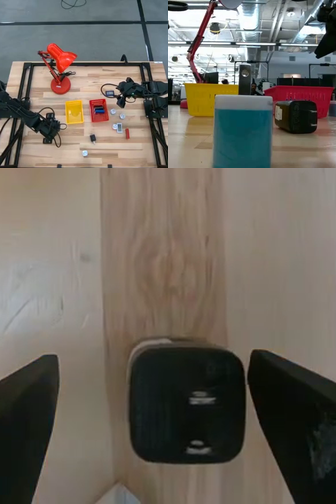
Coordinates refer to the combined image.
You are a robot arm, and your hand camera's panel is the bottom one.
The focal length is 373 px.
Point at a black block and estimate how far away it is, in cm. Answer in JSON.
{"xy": [187, 401], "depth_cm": 10.6}
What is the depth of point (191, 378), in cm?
10.6
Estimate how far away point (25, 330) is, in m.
0.143
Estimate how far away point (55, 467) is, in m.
0.143
